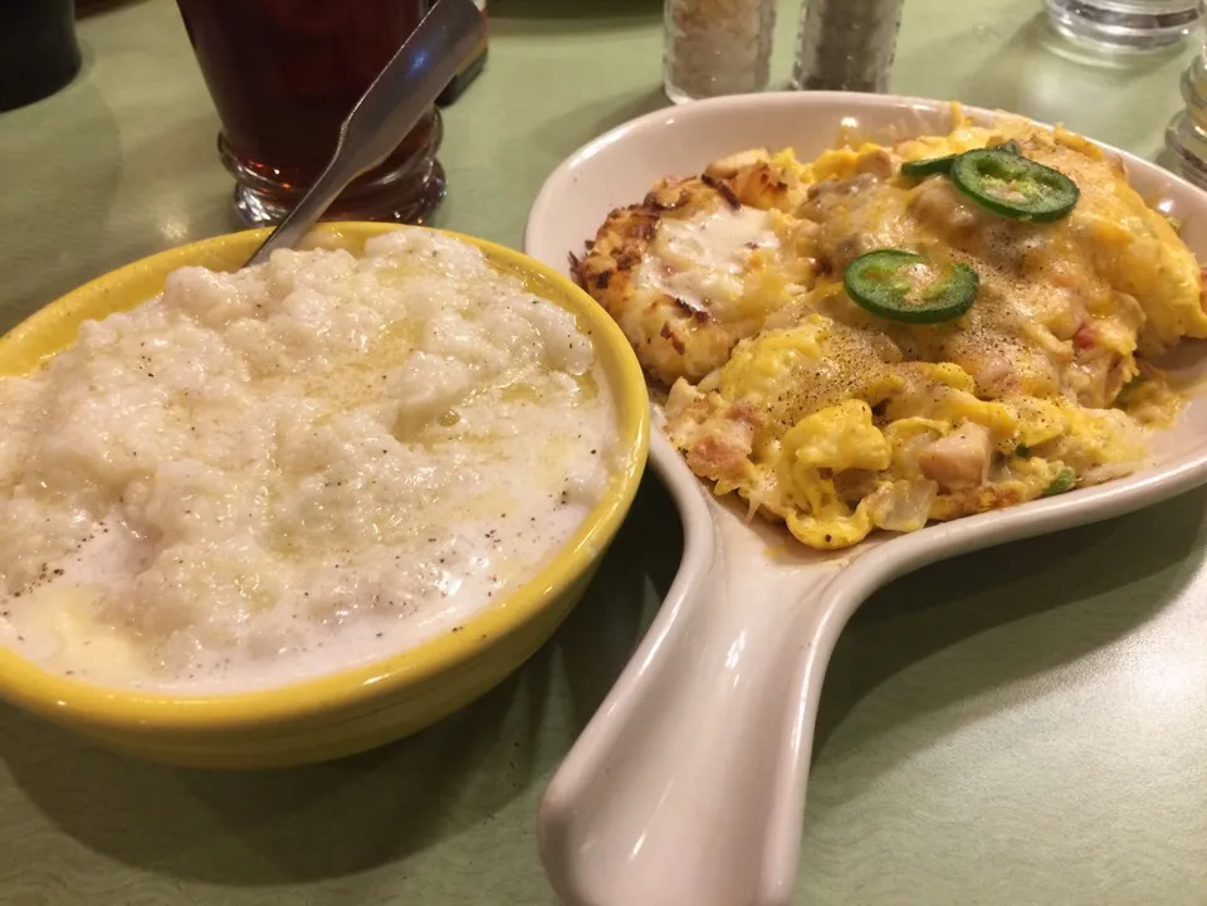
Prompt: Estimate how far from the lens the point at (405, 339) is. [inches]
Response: 10.5 in

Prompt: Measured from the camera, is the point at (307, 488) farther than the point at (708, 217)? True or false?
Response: false

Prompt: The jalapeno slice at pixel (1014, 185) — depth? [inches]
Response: 12.7 in

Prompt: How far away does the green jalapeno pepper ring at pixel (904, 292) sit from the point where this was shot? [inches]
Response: 12.1 in

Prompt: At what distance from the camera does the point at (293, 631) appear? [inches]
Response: 9.0 in

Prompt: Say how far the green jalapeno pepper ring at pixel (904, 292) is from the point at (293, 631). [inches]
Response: 5.8 in

